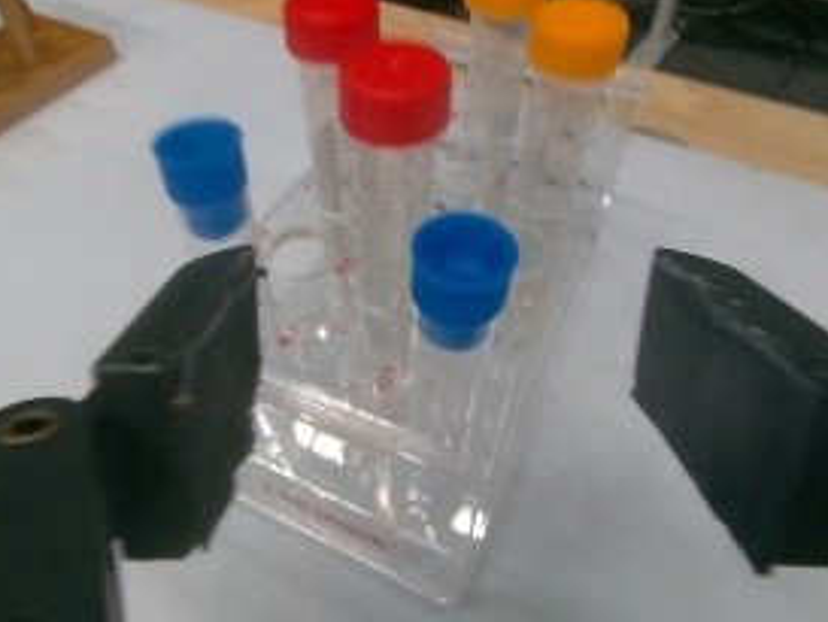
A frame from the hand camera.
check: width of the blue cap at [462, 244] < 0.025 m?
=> yes
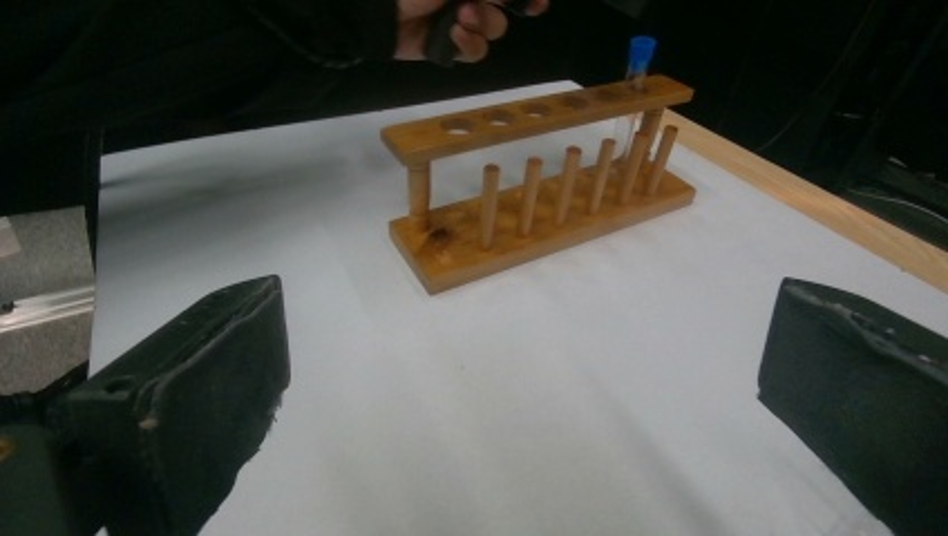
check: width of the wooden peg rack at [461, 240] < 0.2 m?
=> yes
